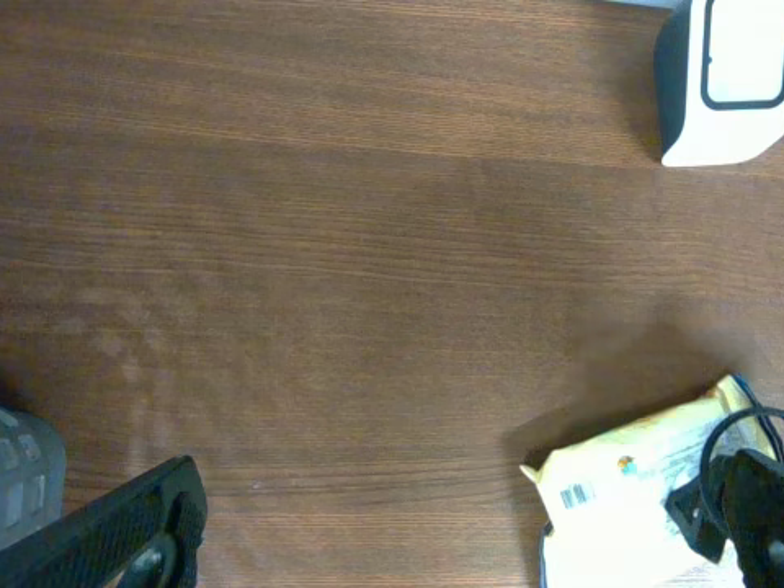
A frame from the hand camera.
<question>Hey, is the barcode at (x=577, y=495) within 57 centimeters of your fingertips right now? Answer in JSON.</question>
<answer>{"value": true}</answer>
